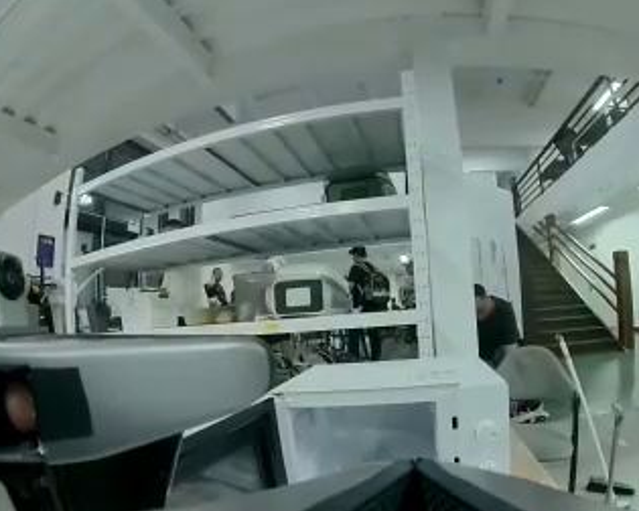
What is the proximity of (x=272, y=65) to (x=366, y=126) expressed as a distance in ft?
3.892

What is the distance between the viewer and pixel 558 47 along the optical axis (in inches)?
57.09

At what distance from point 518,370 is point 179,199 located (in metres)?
2.304

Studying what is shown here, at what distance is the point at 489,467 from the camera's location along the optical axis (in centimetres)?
36.5

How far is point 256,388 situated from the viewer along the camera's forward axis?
0.107 meters

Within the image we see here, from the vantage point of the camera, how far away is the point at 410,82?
1.149 metres

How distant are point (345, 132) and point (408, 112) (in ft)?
1.154

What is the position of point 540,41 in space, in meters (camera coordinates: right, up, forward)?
(1.266, 1.475, 1.479)

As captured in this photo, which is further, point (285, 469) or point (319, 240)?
point (319, 240)

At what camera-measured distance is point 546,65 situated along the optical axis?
1512 mm

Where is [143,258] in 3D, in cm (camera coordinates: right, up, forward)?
(-98.1, 0.7, 172.6)

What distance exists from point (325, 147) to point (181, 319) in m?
1.311

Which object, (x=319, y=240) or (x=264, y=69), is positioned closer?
(x=319, y=240)

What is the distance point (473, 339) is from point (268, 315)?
3.141ft

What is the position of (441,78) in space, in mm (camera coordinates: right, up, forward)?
(617, 1039, 1576)

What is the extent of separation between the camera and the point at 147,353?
0.312ft

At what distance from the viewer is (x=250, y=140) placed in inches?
57.93

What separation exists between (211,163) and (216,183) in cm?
27.1

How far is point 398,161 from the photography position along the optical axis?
5.413 ft

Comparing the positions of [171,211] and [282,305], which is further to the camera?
[171,211]

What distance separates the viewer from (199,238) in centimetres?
142.7

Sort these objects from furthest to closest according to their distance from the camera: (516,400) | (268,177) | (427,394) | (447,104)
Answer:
(268,177)
(447,104)
(516,400)
(427,394)

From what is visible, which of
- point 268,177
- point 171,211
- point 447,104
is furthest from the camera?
point 171,211
